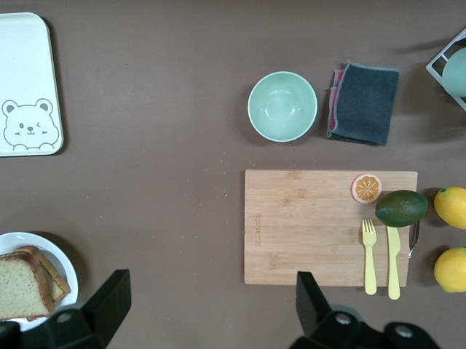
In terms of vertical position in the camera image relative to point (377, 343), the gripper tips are further up.
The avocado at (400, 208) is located 0.44 meters from the end effector's fingertips.
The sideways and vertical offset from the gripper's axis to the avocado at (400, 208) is 0.30 meters to the right and 0.03 meters down.
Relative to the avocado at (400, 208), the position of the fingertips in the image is lower.
